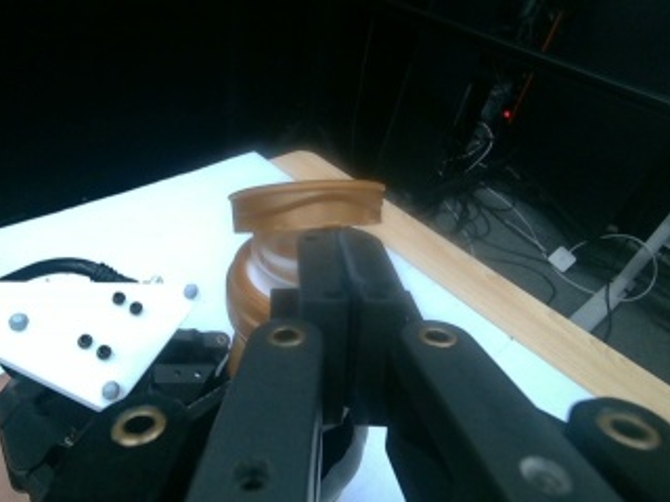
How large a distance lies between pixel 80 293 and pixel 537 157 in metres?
1.937

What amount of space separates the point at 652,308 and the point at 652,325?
0.093 m

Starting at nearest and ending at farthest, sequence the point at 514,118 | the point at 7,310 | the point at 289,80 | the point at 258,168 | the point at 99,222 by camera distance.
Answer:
the point at 7,310
the point at 99,222
the point at 258,168
the point at 289,80
the point at 514,118

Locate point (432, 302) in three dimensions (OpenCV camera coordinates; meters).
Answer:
(0.095, 0.051, 0.459)

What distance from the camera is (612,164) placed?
5.120 feet

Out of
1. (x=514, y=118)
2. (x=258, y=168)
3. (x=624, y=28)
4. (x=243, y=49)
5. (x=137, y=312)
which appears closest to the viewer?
(x=137, y=312)

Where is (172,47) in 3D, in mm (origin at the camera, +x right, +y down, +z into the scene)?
(-313, -394, 851)

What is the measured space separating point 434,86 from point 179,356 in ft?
4.458

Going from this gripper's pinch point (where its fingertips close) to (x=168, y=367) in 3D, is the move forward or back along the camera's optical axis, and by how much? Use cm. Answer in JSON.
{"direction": "forward", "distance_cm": 8.9}

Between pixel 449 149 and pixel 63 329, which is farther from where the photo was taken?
pixel 449 149

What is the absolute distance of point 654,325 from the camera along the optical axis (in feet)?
5.059

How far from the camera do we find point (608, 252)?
164.5 cm

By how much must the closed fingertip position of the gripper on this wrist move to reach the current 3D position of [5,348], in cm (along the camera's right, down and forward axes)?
(-9.0, 2.0, 0.5)

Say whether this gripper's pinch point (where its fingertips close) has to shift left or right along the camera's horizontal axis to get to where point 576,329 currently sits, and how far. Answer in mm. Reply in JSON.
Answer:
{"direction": "right", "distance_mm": 249}

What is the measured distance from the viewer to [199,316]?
1.269ft

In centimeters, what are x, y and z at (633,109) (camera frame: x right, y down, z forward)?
(57.1, -27.2, 91.8)

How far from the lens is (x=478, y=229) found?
1.826 meters

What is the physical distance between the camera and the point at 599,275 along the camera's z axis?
1652 mm

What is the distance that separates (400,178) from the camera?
1596 millimetres

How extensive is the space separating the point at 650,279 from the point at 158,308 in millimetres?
1749

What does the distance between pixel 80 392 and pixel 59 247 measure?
1.133 ft

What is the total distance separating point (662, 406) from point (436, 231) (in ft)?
4.459

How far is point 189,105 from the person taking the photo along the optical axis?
959 millimetres

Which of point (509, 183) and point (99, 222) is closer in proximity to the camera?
point (99, 222)

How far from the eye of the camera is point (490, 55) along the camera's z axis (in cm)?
107.6

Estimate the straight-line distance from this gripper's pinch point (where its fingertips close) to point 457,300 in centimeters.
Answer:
37.8

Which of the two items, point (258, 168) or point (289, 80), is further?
point (289, 80)
